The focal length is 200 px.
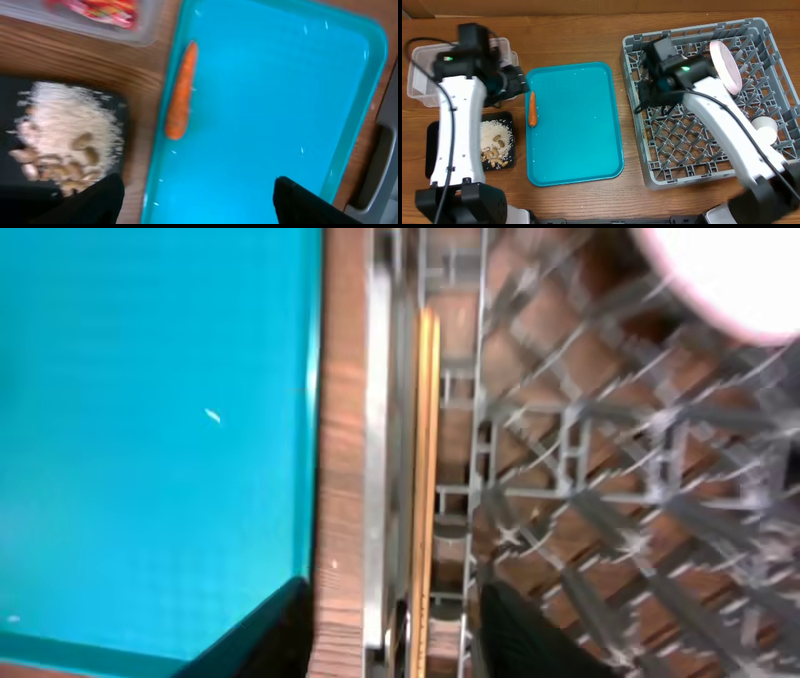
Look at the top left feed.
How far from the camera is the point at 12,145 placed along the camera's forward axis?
10.32 inches

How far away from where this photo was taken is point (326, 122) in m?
0.316

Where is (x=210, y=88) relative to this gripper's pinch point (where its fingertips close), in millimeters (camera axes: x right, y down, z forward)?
(16, -68, 186)

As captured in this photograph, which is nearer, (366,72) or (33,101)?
(33,101)

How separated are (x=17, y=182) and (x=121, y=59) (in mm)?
220

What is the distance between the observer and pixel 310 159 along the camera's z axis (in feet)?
1.067

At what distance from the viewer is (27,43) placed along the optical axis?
9.57 inches

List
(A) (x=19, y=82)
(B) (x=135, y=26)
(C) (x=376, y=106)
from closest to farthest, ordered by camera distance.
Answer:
(B) (x=135, y=26)
(A) (x=19, y=82)
(C) (x=376, y=106)

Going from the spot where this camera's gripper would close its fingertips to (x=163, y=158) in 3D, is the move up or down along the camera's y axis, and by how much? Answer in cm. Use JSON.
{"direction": "down", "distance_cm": 3.4}

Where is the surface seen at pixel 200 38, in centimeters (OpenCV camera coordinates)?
(0.1, -9.8, 26.6)

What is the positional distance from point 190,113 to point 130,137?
0.091 m

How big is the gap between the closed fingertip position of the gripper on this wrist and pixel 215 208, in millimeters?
258

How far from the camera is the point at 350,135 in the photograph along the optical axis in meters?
0.316

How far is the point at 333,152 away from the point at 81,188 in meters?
0.389

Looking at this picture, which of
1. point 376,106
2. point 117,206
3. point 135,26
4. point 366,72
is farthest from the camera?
point 376,106

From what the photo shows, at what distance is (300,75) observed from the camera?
0.965 feet

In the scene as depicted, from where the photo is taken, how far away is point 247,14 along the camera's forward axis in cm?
26.7

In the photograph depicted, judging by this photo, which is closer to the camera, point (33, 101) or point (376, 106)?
point (33, 101)

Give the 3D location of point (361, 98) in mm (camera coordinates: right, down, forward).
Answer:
(246, -22, 305)

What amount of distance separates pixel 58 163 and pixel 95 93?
0.353ft

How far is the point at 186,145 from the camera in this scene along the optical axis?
11.57 inches

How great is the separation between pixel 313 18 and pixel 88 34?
301mm

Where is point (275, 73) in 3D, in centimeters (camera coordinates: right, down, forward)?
(10.9, -5.7, 28.9)

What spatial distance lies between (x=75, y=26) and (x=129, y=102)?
10.9cm

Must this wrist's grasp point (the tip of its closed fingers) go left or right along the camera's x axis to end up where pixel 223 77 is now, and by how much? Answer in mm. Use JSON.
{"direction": "right", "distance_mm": 34}

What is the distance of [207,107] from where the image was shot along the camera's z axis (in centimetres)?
28.6

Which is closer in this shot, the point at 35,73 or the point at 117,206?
the point at 117,206
